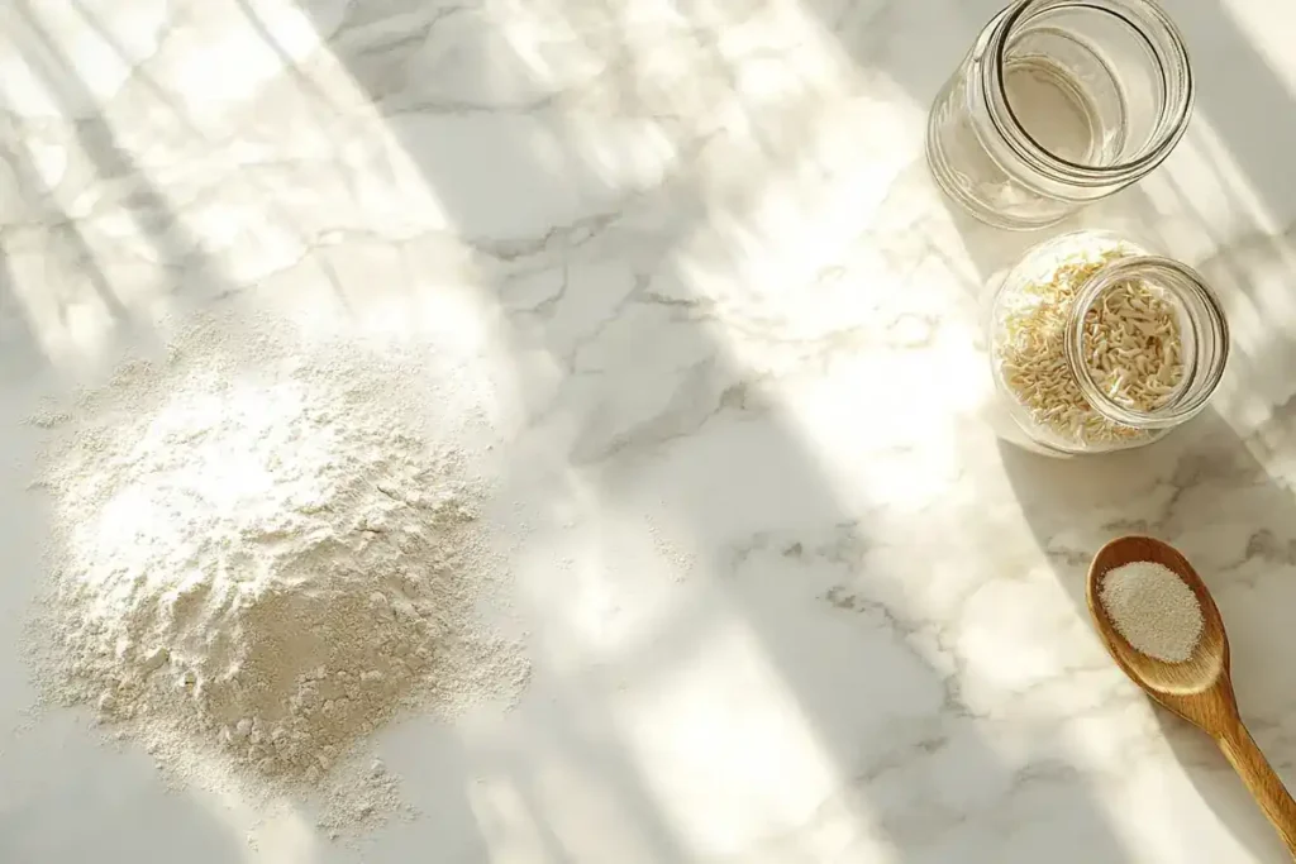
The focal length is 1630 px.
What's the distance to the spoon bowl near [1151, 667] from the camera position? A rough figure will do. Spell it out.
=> sixty-five centimetres
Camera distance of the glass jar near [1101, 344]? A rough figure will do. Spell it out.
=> sixty-three centimetres
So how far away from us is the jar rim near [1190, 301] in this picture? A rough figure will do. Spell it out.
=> sixty-three centimetres
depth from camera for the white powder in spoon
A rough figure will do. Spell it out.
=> sixty-five centimetres
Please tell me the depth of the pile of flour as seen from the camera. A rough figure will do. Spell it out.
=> sixty-two centimetres
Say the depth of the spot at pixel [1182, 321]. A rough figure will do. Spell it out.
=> sixty-four centimetres
